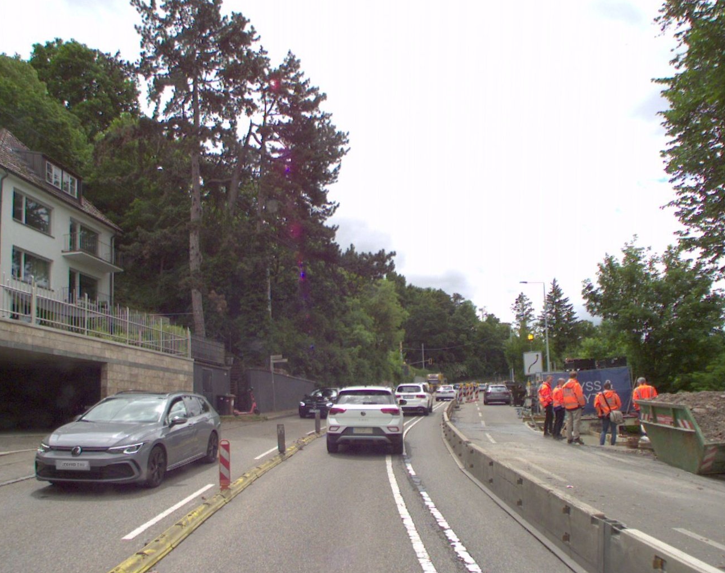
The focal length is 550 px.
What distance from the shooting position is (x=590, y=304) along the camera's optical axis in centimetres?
2784

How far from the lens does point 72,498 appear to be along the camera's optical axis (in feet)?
22.3

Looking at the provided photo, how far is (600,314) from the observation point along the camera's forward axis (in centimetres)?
2712

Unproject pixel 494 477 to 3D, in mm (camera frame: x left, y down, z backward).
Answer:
(-1823, 2643, -7515)

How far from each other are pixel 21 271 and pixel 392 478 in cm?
2582

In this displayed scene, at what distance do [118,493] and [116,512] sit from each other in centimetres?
136

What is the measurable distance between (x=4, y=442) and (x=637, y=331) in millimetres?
25679

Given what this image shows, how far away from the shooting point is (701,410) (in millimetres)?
10181

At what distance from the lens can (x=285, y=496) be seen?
7.11 meters

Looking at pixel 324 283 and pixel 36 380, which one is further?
pixel 324 283

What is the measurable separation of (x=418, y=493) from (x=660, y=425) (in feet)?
21.1

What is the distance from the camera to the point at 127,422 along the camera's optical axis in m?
8.40

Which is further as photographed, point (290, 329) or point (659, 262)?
point (290, 329)

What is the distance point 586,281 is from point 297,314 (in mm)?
18976

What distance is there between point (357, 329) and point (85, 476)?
4520 cm

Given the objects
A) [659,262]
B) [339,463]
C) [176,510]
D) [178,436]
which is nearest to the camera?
[176,510]

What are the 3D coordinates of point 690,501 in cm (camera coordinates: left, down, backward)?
(-435, 286, -736)

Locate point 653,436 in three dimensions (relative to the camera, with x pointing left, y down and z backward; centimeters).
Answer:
(-616, 322, -1195)

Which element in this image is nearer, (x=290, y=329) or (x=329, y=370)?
(x=290, y=329)

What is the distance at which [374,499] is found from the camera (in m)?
7.11

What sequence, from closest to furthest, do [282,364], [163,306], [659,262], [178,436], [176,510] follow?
[176,510] → [178,436] → [659,262] → [282,364] → [163,306]

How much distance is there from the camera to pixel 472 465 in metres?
9.14

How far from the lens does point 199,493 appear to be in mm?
7288
